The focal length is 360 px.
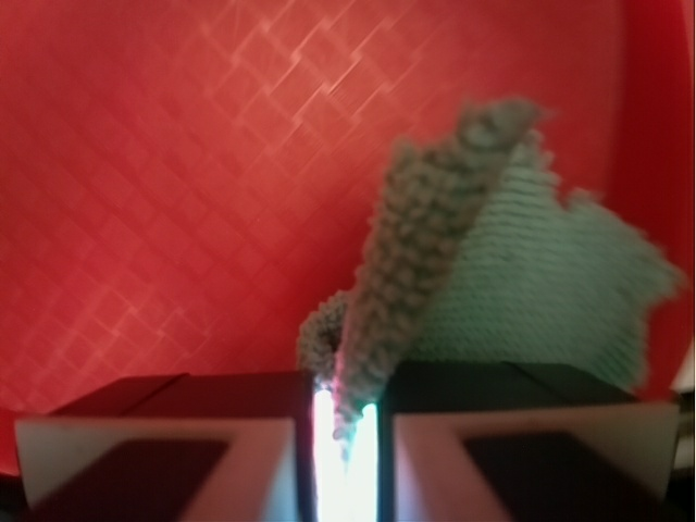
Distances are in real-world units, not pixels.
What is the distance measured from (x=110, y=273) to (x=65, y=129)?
35 mm

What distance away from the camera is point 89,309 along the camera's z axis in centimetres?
8.9

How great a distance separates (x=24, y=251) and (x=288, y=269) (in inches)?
2.65

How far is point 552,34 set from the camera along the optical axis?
0.234ft

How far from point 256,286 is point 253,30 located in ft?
0.185

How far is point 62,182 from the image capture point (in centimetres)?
8.1

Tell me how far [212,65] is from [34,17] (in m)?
0.045

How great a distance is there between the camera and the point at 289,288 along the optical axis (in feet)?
0.290

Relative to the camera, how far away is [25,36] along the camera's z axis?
0.235 ft

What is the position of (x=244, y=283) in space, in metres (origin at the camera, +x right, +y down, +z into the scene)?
(-0.021, 0.004, 0.088)

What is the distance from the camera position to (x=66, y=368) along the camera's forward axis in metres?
0.093

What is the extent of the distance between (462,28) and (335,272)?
60mm

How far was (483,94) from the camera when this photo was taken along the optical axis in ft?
0.247

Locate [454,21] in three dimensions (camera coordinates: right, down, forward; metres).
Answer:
(0.026, -0.052, 0.072)

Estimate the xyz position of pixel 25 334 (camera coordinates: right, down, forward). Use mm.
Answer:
(-83, 18, 91)

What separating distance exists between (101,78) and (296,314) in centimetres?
7.0

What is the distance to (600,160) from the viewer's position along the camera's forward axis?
0.249 ft

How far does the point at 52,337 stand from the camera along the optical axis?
91 mm
